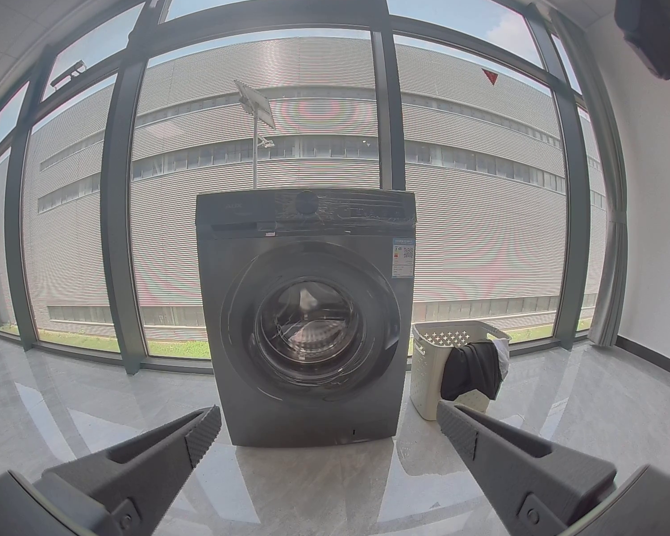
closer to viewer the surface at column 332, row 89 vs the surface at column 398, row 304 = surface at column 398, row 304
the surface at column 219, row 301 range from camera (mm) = 575
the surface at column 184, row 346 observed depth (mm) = 1160
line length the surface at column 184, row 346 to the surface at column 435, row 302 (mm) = 1473
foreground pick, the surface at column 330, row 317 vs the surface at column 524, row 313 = surface at column 330, row 317
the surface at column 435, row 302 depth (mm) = 1228
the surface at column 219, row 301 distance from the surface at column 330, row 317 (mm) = 306
